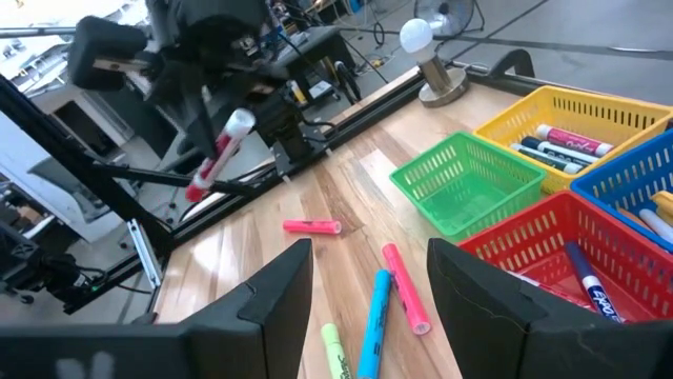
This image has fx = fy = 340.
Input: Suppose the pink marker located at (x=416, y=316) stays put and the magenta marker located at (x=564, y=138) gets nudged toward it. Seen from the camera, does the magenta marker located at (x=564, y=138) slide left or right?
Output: Left.
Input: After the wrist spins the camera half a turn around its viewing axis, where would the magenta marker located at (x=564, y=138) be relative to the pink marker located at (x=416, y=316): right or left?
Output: Left.
